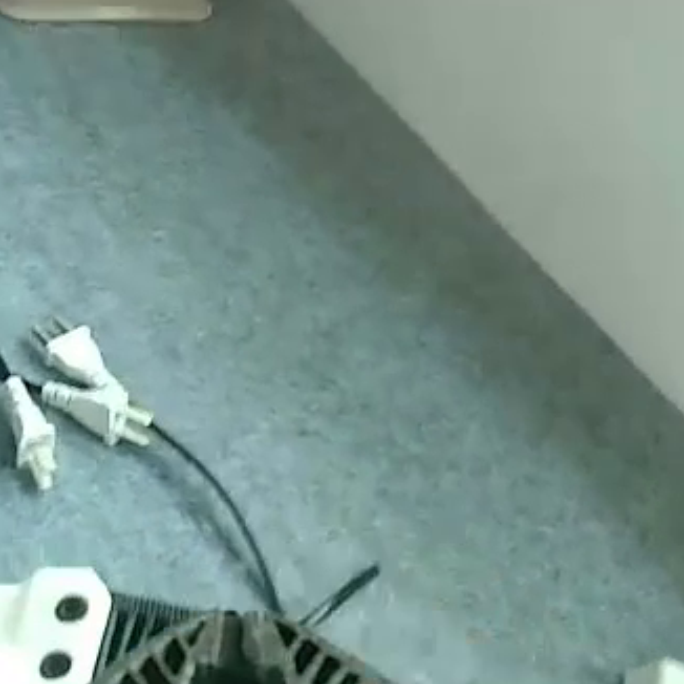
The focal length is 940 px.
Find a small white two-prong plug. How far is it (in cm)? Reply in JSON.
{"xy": [34, 433], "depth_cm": 39.0}
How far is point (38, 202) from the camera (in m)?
0.492
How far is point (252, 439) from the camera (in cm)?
44.3
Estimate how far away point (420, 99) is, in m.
0.622
